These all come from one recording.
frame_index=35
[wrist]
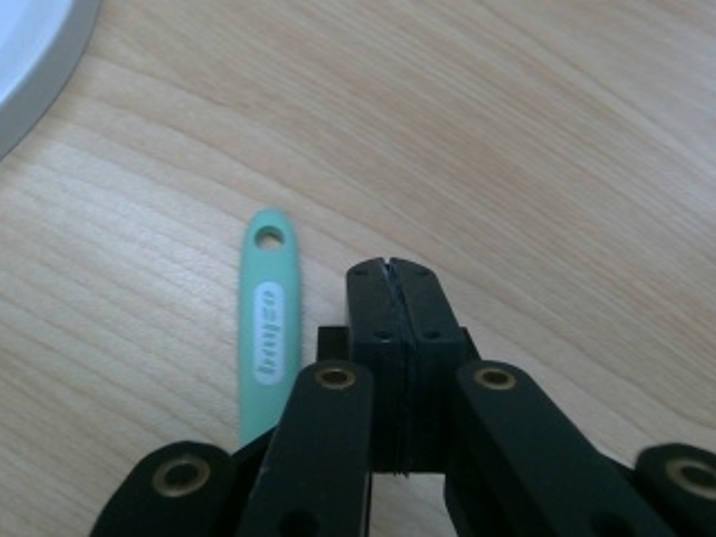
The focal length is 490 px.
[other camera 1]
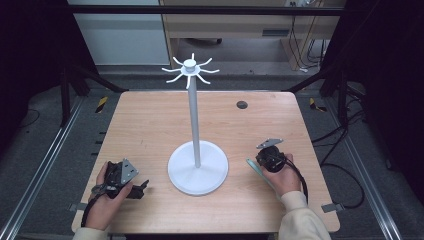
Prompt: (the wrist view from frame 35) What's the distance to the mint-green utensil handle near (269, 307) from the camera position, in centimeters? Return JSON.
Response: {"value_cm": 11.9}

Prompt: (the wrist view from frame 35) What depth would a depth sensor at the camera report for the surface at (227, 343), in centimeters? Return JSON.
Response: {"value_cm": 12.1}

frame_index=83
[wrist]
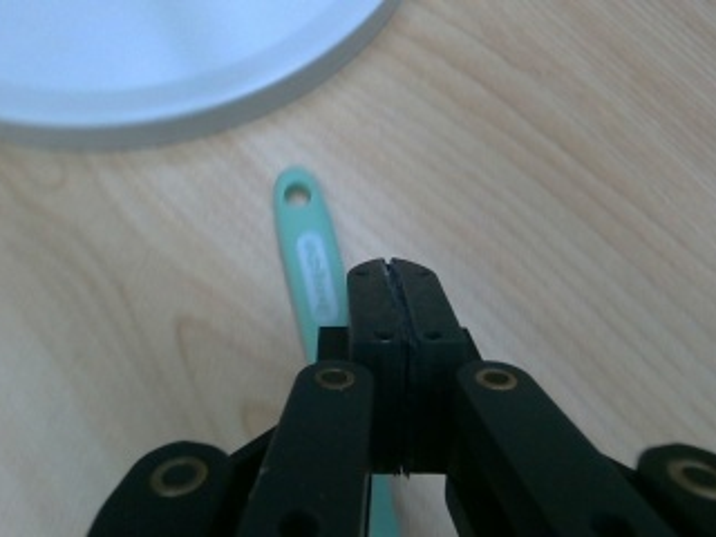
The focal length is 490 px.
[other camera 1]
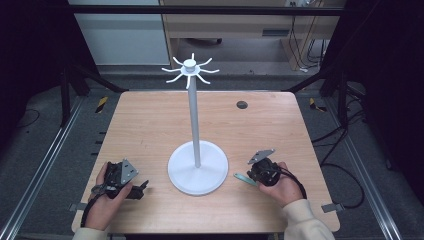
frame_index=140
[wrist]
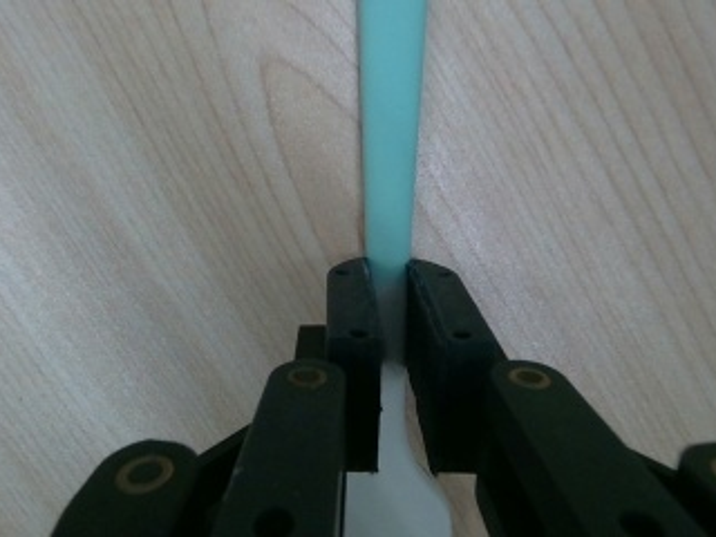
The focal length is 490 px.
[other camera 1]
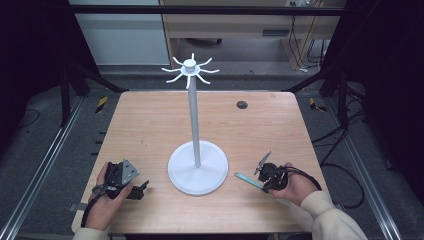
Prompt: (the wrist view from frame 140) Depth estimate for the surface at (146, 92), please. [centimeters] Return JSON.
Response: {"value_cm": 10.5}

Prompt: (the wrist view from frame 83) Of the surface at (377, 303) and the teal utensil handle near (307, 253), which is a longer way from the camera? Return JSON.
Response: {"value": "teal utensil handle near (307, 253)"}

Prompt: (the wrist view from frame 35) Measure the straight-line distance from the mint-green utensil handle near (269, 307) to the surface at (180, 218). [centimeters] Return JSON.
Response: {"value_cm": 3.7}

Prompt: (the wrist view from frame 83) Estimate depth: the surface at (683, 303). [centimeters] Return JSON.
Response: {"value_cm": 14.4}

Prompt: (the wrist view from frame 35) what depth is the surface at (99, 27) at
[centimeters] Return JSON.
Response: {"value_cm": 14.7}

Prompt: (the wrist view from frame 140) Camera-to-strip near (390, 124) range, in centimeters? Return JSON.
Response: {"value_cm": 10.5}

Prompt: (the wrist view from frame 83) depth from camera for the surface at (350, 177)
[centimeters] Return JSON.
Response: {"value_cm": 14.6}

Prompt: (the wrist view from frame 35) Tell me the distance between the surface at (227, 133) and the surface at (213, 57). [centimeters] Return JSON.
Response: {"value_cm": 2.8}

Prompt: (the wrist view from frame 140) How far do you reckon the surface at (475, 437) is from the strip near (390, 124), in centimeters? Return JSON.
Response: {"value_cm": 6.5}

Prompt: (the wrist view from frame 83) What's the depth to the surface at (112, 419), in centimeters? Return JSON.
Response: {"value_cm": 12.2}

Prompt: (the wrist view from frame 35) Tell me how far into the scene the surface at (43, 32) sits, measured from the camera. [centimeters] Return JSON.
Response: {"value_cm": 13.0}

